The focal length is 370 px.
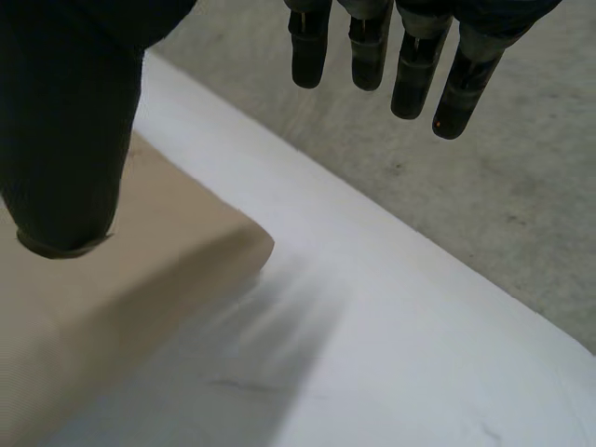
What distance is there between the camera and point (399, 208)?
660mm

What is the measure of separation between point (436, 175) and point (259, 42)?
0.404 m

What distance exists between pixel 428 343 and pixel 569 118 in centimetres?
42.1

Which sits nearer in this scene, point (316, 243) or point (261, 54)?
point (316, 243)

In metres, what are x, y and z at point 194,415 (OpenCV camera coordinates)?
(-0.052, 0.100, 0.187)

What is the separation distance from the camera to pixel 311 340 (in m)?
0.277

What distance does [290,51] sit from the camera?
2.182 ft

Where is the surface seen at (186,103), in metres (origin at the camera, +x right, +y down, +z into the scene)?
(-0.175, -0.189, 0.592)

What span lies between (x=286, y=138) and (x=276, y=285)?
0.453 metres

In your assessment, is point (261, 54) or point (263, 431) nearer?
point (263, 431)

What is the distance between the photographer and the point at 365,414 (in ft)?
0.795

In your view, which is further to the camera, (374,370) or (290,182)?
(290,182)

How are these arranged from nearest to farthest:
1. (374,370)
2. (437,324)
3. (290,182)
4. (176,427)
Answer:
(176,427) → (374,370) → (437,324) → (290,182)

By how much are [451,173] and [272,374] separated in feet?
1.646

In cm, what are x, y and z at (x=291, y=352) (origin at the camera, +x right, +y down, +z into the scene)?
(-0.3, 9.2, 25.6)

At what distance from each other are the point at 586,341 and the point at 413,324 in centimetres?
43.2

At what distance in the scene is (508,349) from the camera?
1.424ft

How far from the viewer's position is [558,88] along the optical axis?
1.731ft

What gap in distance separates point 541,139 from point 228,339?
55.9 cm

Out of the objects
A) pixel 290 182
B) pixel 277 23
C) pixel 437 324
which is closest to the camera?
pixel 437 324

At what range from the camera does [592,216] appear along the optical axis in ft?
1.807

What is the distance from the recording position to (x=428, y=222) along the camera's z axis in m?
0.647

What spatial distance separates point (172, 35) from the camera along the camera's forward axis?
74.8 centimetres
